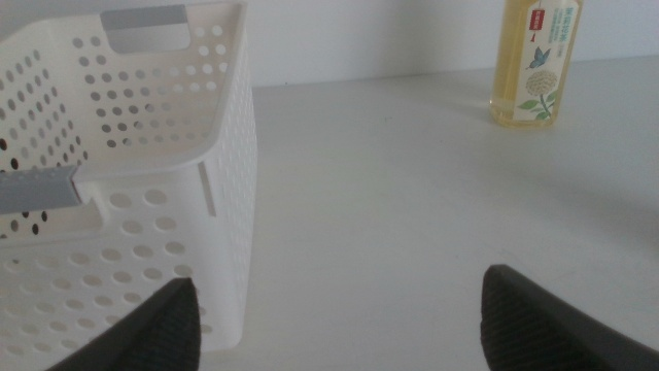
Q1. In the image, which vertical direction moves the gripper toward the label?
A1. up

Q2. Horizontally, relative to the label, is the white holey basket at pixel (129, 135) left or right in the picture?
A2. left

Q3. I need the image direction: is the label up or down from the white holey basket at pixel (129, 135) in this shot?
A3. up

